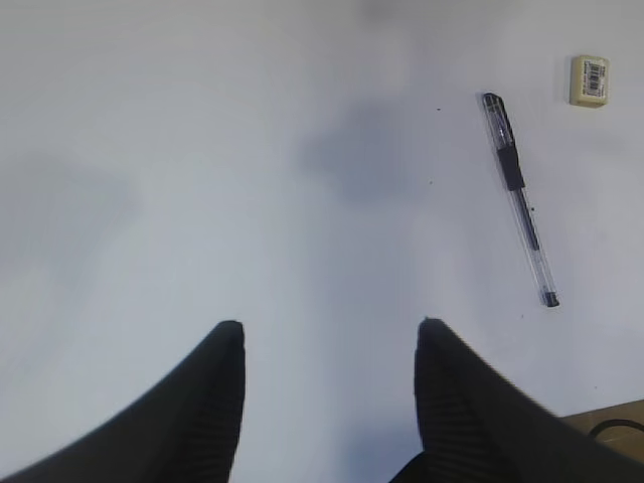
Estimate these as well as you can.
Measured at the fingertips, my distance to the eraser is 0.318 meters.
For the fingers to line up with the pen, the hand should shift 0.131 meters right.
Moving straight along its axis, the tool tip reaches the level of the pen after 0.227 meters.
